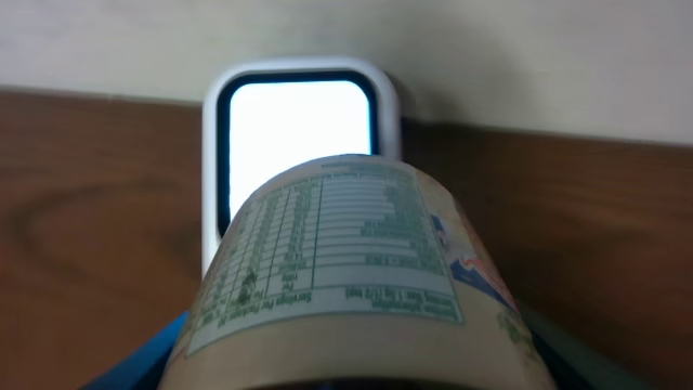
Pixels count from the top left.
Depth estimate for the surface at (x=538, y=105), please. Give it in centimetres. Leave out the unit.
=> 20.9
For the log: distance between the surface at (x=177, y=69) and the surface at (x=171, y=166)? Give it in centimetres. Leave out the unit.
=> 6.5
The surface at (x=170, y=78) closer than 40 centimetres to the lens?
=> Yes
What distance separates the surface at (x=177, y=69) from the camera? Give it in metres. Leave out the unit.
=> 0.221
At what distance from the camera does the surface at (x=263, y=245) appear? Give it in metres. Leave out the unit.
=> 0.072
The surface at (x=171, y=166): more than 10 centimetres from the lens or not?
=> Yes
